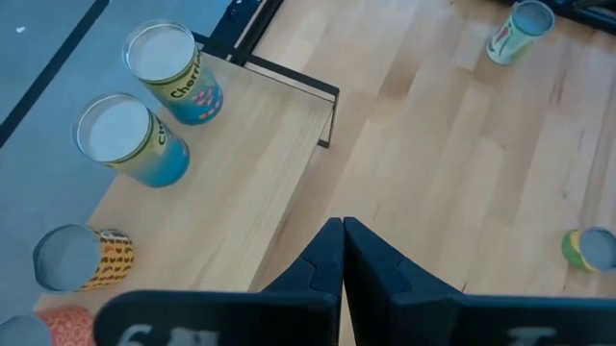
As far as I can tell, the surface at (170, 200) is 35.4 centimeters from the camera.
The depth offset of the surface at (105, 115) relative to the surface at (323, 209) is -22.0 centimeters.
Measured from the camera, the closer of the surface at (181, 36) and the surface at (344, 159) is the surface at (181, 36).
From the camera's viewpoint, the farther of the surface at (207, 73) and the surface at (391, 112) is the surface at (391, 112).
